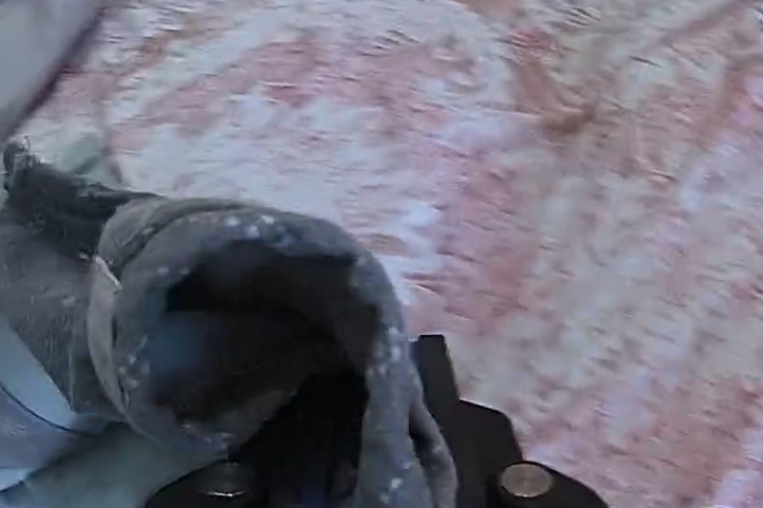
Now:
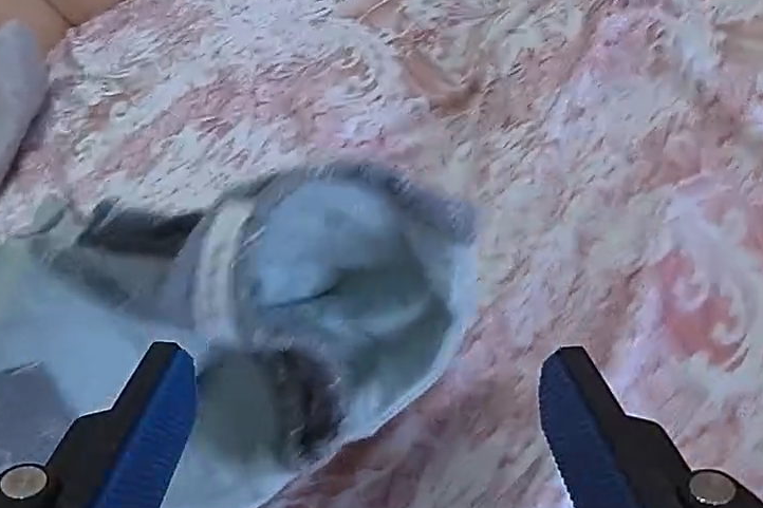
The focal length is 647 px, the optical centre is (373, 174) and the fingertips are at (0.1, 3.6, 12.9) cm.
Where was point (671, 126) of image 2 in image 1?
out of view
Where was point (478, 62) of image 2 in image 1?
[595, 85]
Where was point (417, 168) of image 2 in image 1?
[514, 194]
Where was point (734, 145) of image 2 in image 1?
out of view
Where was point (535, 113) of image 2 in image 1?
[662, 167]
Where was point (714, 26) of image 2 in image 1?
out of view
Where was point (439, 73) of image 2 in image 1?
[552, 88]
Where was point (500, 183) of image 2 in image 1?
[613, 241]
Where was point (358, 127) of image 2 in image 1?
[458, 134]
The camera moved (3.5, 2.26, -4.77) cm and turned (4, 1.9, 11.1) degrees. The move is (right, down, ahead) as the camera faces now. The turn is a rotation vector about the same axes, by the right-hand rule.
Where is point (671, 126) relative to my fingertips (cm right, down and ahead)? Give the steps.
Same point in image 1: out of view, so can't triangulate
Depth by eye ≈ 26.1 cm
Right of the camera ≈ 13.0 cm
Down from the camera ≈ -2.1 cm
Offset = (right, down, depth) - fingertips = (13.0, -2.1, 26.1) - (0.1, 3.6, 12.9) = (12.9, -5.7, 13.2) cm
Between the fingers? no
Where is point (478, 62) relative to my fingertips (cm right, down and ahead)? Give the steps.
Same point in image 1: (595, 85)
Lens distortion: too large to triangulate
Depth by eye ≈ 33.7 cm
Right of the camera ≈ 5.5 cm
Down from the camera ≈ -6.0 cm
Offset = (right, down, depth) - fingertips = (5.5, -6.0, 33.7) - (0.1, 3.6, 12.9) = (5.4, -9.6, 20.8) cm
Between the fingers? no
